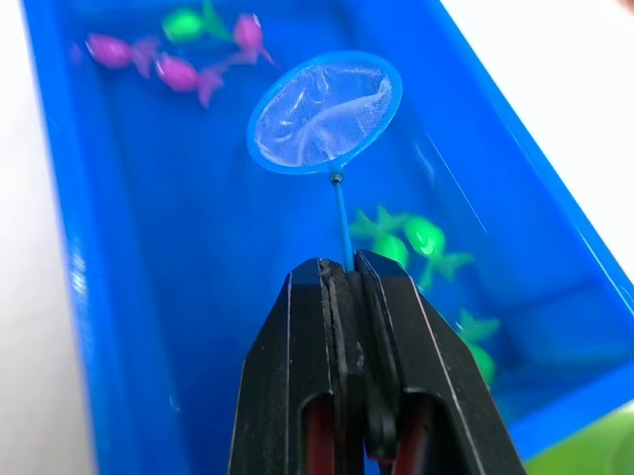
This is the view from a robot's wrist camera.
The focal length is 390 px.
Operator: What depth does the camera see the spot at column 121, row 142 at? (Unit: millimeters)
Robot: 192 mm
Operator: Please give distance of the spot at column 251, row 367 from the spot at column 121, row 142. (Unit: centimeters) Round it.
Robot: 17 cm
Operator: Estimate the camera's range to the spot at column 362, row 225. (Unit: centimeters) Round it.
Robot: 19 cm
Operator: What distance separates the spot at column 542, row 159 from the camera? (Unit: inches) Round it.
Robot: 6 in
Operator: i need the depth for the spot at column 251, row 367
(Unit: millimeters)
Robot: 61 mm
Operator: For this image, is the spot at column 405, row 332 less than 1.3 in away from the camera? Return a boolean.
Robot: False
